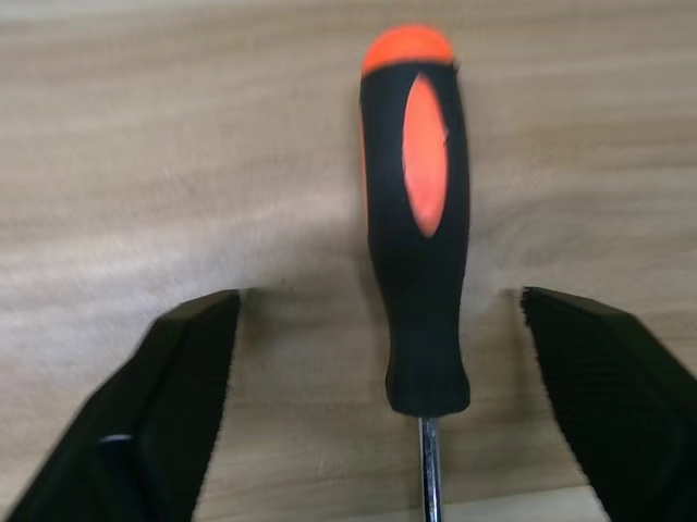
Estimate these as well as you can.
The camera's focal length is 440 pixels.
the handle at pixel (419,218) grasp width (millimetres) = 22
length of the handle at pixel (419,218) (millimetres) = 86
